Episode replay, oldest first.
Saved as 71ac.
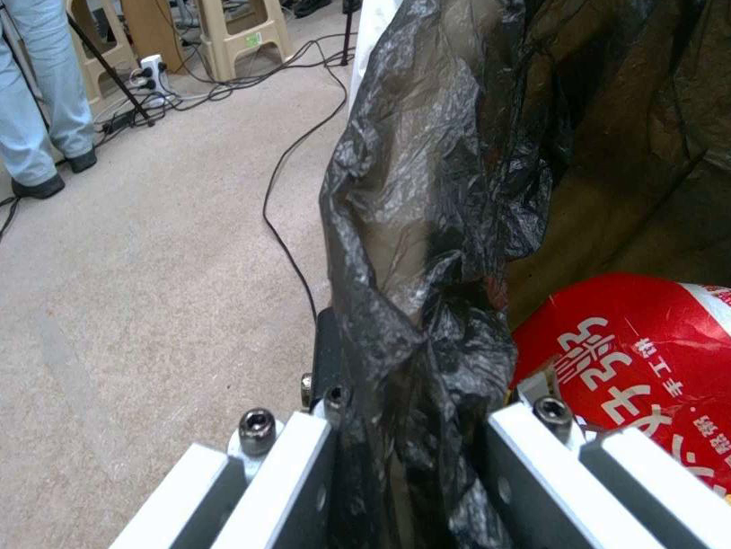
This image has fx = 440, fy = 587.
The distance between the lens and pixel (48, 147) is 132.5 centimetres.
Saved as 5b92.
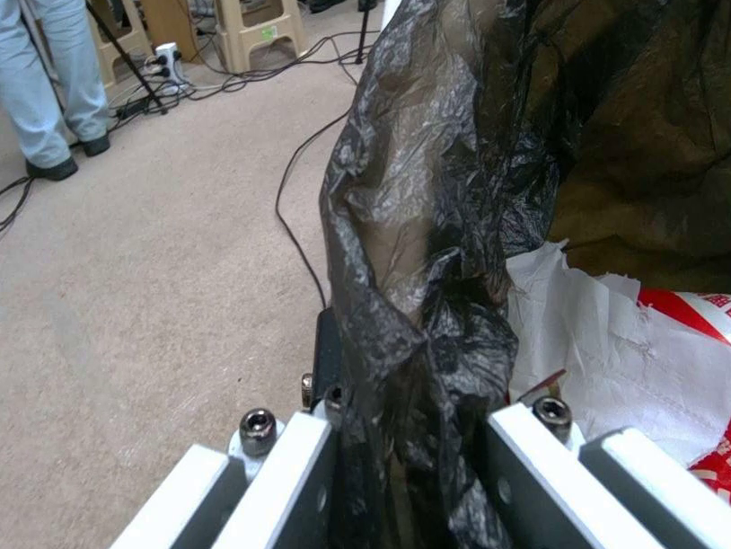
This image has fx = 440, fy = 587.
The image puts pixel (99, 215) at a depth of 114.3 centimetres.
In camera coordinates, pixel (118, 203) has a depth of 117.4 centimetres.
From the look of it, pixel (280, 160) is 120.2 centimetres from the camera.
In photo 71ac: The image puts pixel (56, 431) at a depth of 70.3 centimetres.
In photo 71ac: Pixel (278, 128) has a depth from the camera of 135.3 centimetres.
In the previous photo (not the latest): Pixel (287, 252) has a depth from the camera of 92.3 centimetres.
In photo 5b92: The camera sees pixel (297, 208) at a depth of 103.3 centimetres.
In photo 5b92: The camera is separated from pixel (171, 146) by 137.1 centimetres.
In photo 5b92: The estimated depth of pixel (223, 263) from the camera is 93.4 centimetres.
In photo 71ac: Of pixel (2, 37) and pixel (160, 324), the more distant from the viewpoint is pixel (2, 37).
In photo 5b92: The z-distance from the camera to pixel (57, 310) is 89.8 centimetres.
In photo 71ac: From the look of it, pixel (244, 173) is 119.2 centimetres from the camera.
